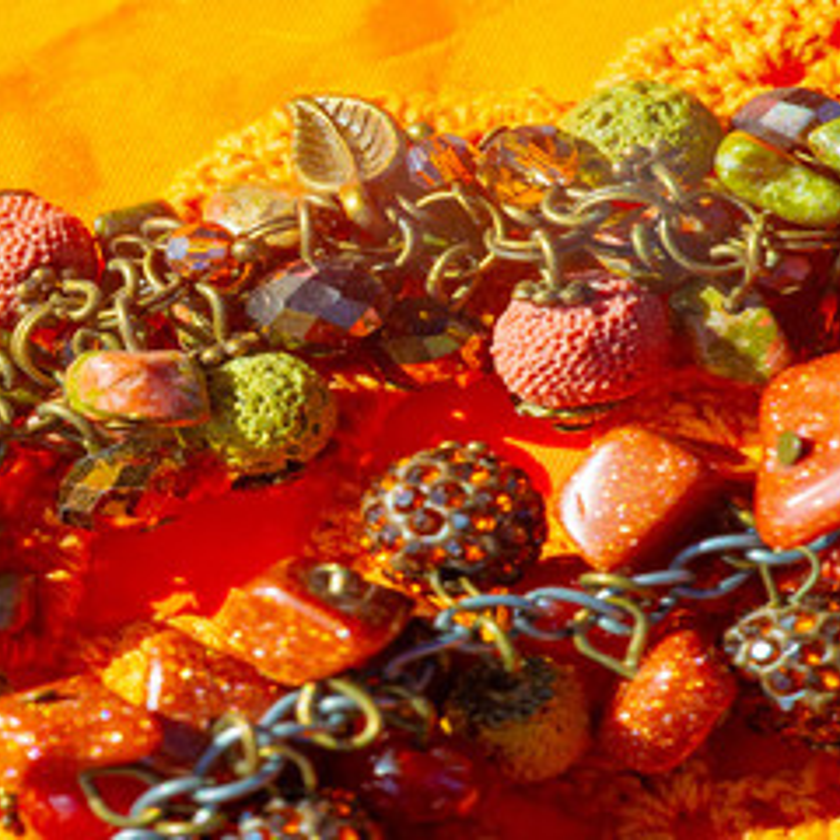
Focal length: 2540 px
Where along the depth axis is the green bead seen at [649, 124], counting from the camera? Use a full sentence.
Answer:
The green bead seen at [649, 124] lies at roughly 0.184 m from the camera.
In this image, is the point at [292, 271] over 0.4 m away from the camera? Reply YES or NO.
Answer:
NO
In this picture, how far from the camera is the red textured bead seen at [1, 253]? Use a full sentence.
Answer:
The estimated depth of the red textured bead seen at [1, 253] from the camera is 0.184 m.
Less than 0.15 m between the lens and the point at [33, 523]? Reply YES or NO.
Answer:
NO
Depth to the point at [610, 225], please. Use a full sentence.
Answer:
The camera sees the point at [610, 225] at a depth of 0.183 m.
Compute the norm of the vector from the point at [61, 57] to the green bead seen at [649, 124]. Use a full sentence.
Answer:
The segment joining the point at [61, 57] and the green bead seen at [649, 124] has a length of 0.047 m.
Give me the depth of the point at [61, 57]. Use a full sentence.
Answer:
The distance between the camera and the point at [61, 57] comes out to 0.203 m.
